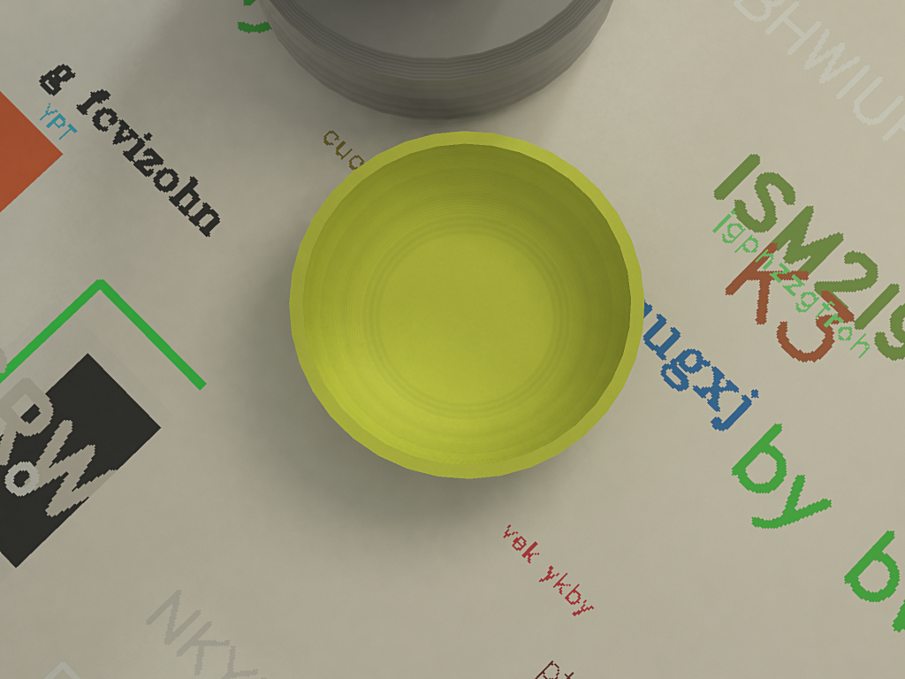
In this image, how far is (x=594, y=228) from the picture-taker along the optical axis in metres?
0.379

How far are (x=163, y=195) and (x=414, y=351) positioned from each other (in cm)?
7.2

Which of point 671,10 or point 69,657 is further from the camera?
point 671,10

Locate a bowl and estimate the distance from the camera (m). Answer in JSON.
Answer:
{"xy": [467, 304], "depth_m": 0.389}

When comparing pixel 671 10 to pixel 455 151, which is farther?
pixel 671 10

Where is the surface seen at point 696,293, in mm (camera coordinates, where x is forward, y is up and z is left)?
(393, 11, -58)

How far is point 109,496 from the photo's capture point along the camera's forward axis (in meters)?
0.384

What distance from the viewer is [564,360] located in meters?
0.385

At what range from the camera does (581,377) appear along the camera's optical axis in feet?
1.243

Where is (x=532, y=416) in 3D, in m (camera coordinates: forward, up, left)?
(0.379, -0.018, -0.018)

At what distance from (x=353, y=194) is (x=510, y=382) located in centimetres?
5.7

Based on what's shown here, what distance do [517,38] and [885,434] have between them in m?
0.126

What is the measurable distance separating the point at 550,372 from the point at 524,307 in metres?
0.017

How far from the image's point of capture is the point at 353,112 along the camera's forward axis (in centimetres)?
40.2

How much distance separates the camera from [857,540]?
38.2 centimetres

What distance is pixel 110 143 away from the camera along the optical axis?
15.76 inches

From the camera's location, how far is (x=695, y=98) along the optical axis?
1.321 ft
